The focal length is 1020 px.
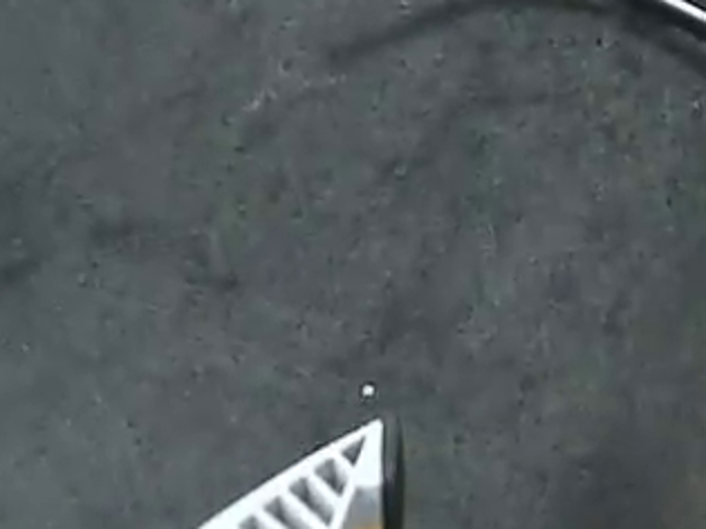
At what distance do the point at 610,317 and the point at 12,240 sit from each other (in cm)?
11.4

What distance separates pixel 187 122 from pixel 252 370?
5.3 centimetres

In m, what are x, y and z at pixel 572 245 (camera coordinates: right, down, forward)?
(0.039, -0.003, 0.178)

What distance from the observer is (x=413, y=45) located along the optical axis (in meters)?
0.199

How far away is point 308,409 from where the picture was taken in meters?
0.178

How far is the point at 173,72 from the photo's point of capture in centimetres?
20.8

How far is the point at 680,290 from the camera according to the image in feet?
0.560

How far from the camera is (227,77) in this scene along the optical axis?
0.205 metres

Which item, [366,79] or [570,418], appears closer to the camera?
[570,418]

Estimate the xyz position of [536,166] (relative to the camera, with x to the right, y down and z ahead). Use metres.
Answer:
(0.034, -0.018, 0.185)

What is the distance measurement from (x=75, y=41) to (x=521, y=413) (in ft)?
0.393

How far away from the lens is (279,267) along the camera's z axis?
0.619ft

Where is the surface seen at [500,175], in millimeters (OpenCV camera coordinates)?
(27, -16, 185)

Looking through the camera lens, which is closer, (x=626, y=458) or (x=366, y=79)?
(x=626, y=458)

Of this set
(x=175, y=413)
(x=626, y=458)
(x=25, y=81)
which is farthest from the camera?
(x=25, y=81)

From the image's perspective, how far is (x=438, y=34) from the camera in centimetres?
19.8

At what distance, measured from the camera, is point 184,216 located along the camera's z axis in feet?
0.645

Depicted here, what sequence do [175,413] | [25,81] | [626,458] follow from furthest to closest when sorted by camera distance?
1. [25,81]
2. [175,413]
3. [626,458]

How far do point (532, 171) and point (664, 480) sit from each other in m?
0.060

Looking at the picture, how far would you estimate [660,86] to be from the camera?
18.4 centimetres

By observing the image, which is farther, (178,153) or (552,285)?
(178,153)
